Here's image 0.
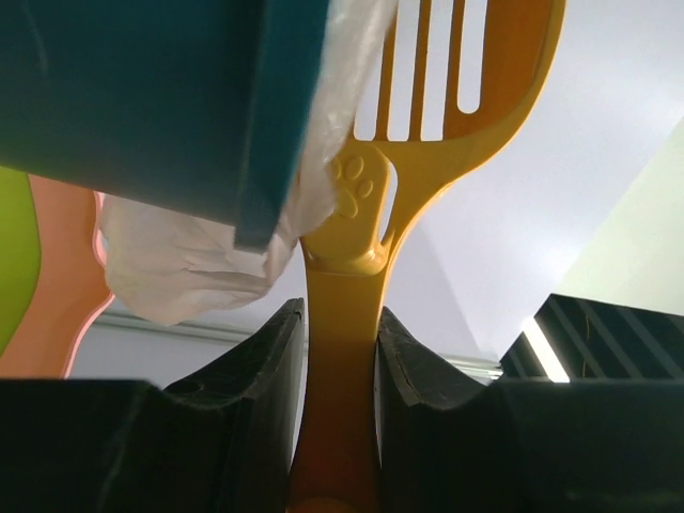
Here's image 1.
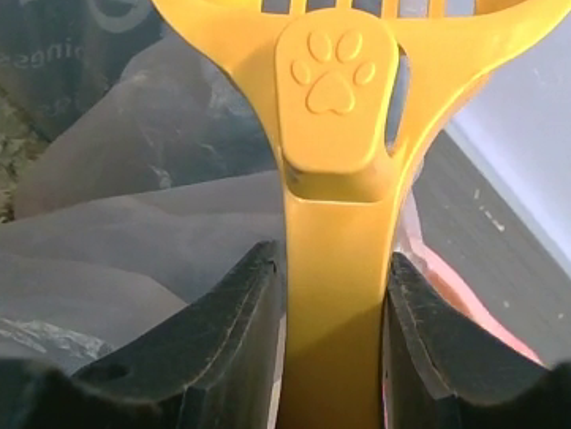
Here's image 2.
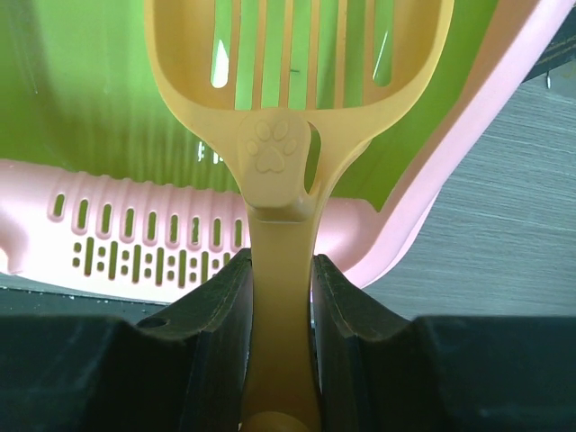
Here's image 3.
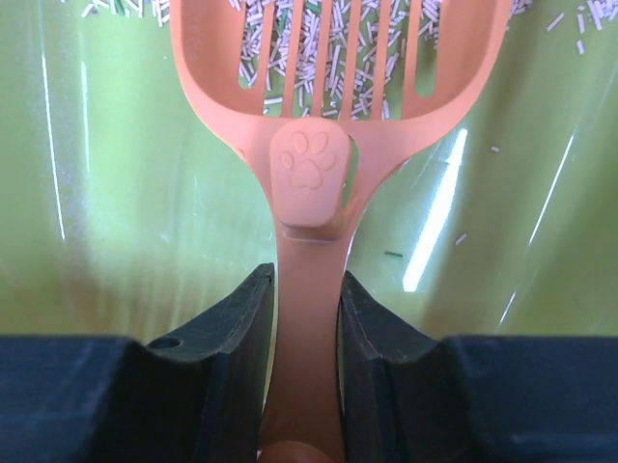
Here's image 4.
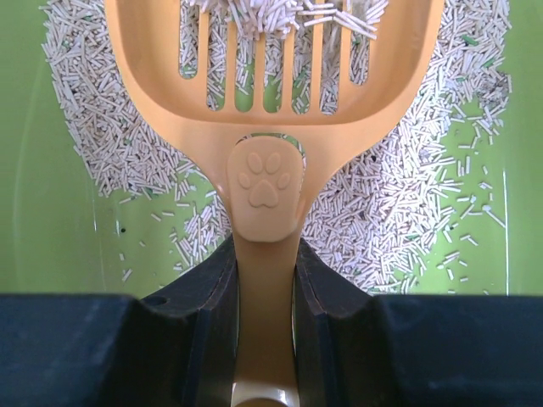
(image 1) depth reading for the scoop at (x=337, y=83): 97 millimetres
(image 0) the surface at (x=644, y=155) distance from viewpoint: 718 millimetres
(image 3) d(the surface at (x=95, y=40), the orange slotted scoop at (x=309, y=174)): 132 millimetres
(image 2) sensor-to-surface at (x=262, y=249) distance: 105 millimetres
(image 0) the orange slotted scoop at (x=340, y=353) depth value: 109 millimetres
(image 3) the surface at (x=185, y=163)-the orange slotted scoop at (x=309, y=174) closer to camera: the orange slotted scoop at (x=309, y=174)
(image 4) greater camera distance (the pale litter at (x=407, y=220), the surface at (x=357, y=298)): the pale litter at (x=407, y=220)
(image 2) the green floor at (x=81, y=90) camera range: 232 millimetres
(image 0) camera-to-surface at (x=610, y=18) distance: 588 millimetres
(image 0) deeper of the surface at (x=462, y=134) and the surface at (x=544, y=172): the surface at (x=544, y=172)
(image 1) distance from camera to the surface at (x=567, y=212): 668 millimetres
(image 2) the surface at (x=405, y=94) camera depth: 110 millimetres
